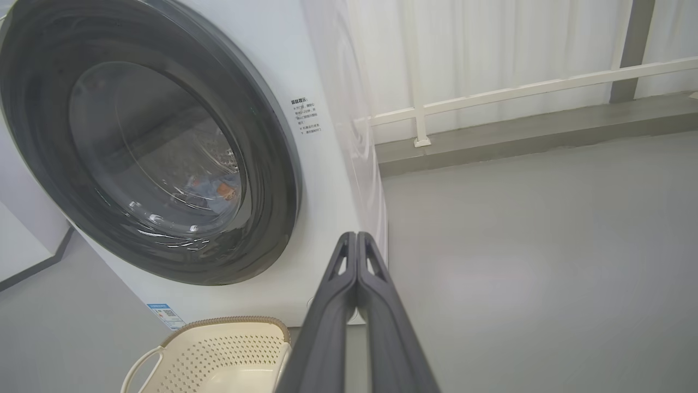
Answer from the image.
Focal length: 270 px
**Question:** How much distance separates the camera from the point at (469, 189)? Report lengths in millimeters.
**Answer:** 934 millimeters.

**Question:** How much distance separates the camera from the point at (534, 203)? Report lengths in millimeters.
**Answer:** 772 millimeters.

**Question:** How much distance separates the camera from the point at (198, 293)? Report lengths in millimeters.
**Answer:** 550 millimeters.

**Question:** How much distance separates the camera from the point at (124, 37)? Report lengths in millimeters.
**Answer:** 297 millimeters.

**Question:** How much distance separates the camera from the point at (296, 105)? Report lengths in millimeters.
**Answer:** 329 millimeters.

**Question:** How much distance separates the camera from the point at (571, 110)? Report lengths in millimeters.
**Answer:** 1103 millimeters.

